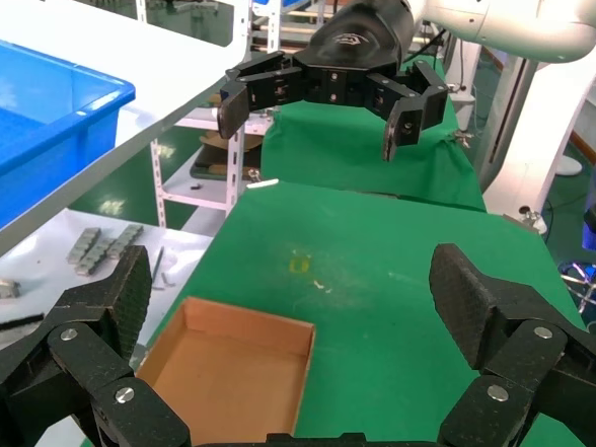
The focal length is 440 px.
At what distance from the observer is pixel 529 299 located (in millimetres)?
130

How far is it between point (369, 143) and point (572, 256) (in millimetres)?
1669

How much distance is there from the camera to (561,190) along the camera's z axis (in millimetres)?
3126

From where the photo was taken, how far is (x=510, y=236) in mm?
893

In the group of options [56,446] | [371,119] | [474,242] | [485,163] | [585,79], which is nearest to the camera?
[56,446]

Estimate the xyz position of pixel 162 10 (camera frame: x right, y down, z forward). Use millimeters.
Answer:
(-1829, -2875, 5816)

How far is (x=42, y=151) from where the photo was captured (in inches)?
12.02

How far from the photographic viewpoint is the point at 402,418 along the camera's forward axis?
0.53 metres

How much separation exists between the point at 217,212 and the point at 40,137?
1944 millimetres

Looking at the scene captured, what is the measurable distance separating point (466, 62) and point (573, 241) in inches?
61.27

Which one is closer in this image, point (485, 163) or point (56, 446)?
point (56, 446)

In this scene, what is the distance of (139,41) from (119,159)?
39.5 centimetres

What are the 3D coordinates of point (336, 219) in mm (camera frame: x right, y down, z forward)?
(73, -8, 887)

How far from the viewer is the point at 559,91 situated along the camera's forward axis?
1727 mm

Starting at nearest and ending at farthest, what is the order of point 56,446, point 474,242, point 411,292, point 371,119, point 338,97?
point 338,97
point 56,446
point 411,292
point 474,242
point 371,119

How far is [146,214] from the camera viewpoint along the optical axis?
7.185ft

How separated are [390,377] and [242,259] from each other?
303mm

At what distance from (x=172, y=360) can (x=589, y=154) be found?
3.87m

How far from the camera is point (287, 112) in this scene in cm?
144.1

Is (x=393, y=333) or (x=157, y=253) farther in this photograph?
(x=157, y=253)

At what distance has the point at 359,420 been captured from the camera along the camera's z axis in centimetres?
52.5

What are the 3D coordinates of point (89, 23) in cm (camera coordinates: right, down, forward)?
(-35.9, -34.5, 73.0)
